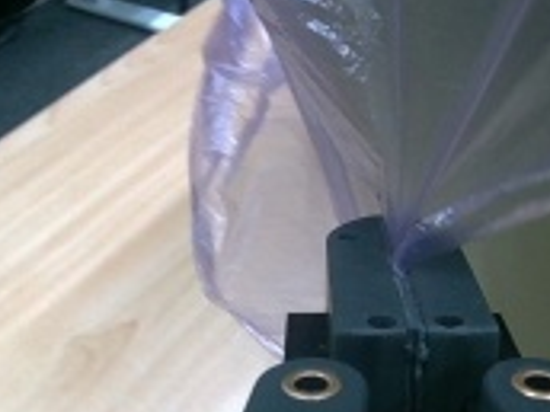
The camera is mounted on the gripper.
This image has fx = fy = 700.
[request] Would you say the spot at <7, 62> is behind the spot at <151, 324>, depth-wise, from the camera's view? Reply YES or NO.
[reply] YES
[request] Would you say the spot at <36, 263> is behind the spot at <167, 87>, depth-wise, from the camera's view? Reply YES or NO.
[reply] NO
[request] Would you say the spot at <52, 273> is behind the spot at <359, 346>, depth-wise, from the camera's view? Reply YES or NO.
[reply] YES
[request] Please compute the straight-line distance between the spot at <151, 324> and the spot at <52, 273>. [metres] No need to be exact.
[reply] 0.07 m
